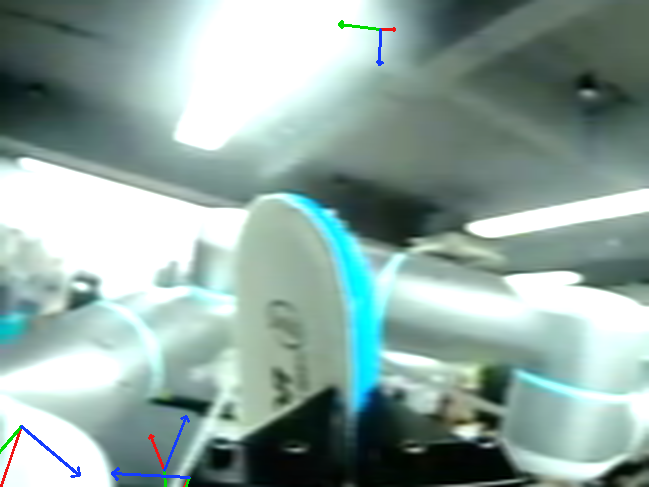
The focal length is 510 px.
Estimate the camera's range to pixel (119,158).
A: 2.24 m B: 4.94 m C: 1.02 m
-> B: 4.94 m
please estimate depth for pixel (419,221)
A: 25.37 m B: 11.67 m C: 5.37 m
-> C: 5.37 m
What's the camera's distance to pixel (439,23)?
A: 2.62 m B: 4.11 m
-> A: 2.62 m
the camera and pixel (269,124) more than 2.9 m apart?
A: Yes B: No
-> A: Yes
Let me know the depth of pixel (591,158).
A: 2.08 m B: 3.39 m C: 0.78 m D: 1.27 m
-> B: 3.39 m
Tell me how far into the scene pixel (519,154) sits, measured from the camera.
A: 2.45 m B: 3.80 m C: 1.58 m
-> B: 3.80 m
